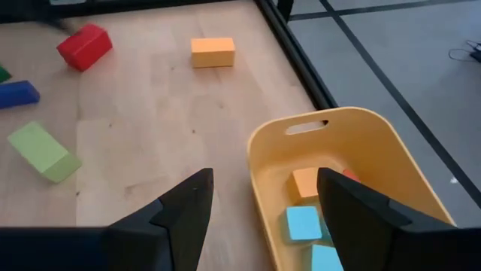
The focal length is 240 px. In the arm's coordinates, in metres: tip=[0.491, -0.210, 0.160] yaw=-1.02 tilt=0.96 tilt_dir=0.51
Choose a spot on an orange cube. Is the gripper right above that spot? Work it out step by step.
Orange cube: pixel (213, 50)
Where the gripper would land: (242, 246)
Offset right in the image: about -0.045 m
Offset up in the image: about 0.242 m
Image right, in the arm's axes = (cos(yaw), sin(yaw)) = (cos(-1.02), sin(-1.02)) = (0.523, -0.852)
Image up, in the arm's axes = (-sin(yaw), cos(yaw)) = (0.852, 0.523)
Move = offset right * image right + offset up * image up = -0.045 * (0.523, -0.852) + 0.242 * (0.852, 0.523) = (0.183, 0.165) m
New position = tip + move = (0.491, -0.210) + (0.183, 0.165) = (0.674, -0.045) m
Distance to move = sqrt(0.183^2 + 0.165^2) = 0.246 m
Lined up (within 0.02 m)? 0.246 >= 0.02, so no
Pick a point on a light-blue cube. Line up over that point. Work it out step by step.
Light-blue cube: pixel (301, 214)
Where the gripper would land: (242, 246)
Offset right in the image: about 0.054 m
Offset up in the image: about 0.023 m
Image right, in the arm's axes = (cos(yaw), sin(yaw)) = (cos(-1.02), sin(-1.02)) = (0.523, -0.852)
Image up, in the arm's axes = (-sin(yaw), cos(yaw)) = (0.852, 0.523)
Move = offset right * image right + offset up * image up = 0.054 * (0.523, -0.852) + 0.023 * (0.852, 0.523) = (0.048, -0.034) m
New position = tip + move = (0.491, -0.210) + (0.048, -0.034) = (0.539, -0.244) m
Distance to move = sqrt(0.048^2 + (-0.034)^2) = 0.059 m
Lined up before moving (within 0.02 m)? 0.059 >= 0.02, so no
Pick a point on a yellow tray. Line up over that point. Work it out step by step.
Yellow tray: pixel (356, 144)
Where the gripper would land: (242, 246)
Offset right in the image: about 0.121 m
Offset up in the image: about 0.097 m
Image right, in the arm's axes = (cos(yaw), sin(yaw)) = (cos(-1.02), sin(-1.02)) = (0.523, -0.852)
Image up, in the arm's axes = (-sin(yaw), cos(yaw)) = (0.852, 0.523)
Move = offset right * image right + offset up * image up = 0.121 * (0.523, -0.852) + 0.097 * (0.852, 0.523) = (0.146, -0.052) m
New position = tip + move = (0.491, -0.210) + (0.146, -0.052) = (0.637, -0.262) m
Distance to move = sqrt(0.146^2 + (-0.052)^2) = 0.155 m
Lined up before moving (within 0.02 m)? 0.155 >= 0.02, so no
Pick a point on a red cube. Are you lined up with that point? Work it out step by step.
Red cube: pixel (87, 45)
Where the gripper would land: (242, 246)
Offset right in the image: about -0.211 m
Offset up in the image: about 0.235 m
Image right, in the arm's axes = (cos(yaw), sin(yaw)) = (cos(-1.02), sin(-1.02)) = (0.523, -0.852)
Image up, in the arm's axes = (-sin(yaw), cos(yaw)) = (0.852, 0.523)
Move = offset right * image right + offset up * image up = -0.211 * (0.523, -0.852) + 0.235 * (0.852, 0.523) = (0.090, 0.303) m
New position = tip + move = (0.491, -0.210) + (0.090, 0.303) = (0.581, 0.093) m
Distance to move = sqrt(0.090^2 + 0.303^2) = 0.316 m
Lined up (within 0.02 m)? 0.316 >= 0.02, so no
